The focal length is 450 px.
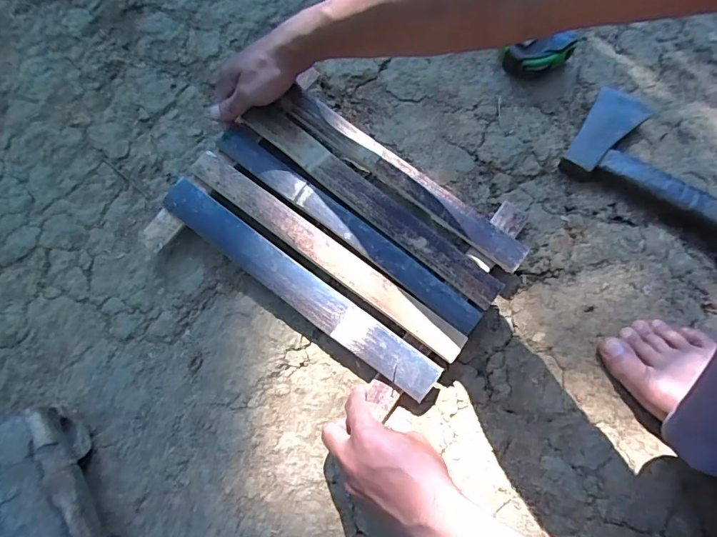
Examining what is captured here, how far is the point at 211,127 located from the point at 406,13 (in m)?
0.304

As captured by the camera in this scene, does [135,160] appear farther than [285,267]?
Yes

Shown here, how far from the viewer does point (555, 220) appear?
541 millimetres

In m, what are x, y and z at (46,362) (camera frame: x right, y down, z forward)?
(-0.343, 0.103, 0.494)

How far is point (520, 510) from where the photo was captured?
1.465 ft

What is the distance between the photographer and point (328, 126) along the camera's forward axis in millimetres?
519

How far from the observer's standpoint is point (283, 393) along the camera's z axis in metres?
0.476

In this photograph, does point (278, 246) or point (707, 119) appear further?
point (707, 119)

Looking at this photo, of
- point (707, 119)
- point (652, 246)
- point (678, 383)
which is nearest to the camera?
point (678, 383)

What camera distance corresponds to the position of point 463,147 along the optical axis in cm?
56.4

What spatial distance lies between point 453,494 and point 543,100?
0.490 meters

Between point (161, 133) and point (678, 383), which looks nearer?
point (678, 383)

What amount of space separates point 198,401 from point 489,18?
0.449 m

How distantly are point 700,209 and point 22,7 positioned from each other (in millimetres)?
922

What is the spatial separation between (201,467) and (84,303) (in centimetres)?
23.0

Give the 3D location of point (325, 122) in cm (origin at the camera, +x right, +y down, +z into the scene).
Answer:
(-3.8, -16.9, 51.9)

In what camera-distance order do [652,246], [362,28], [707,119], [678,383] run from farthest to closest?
[707,119]
[652,246]
[678,383]
[362,28]

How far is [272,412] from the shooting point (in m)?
0.471

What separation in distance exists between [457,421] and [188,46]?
1.889ft

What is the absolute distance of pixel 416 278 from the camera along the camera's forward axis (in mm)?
482

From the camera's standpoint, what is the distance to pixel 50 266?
0.524 metres

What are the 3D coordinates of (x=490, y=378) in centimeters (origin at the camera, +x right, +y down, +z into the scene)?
(14.3, 11.8, 48.4)

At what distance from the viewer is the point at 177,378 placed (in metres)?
0.490
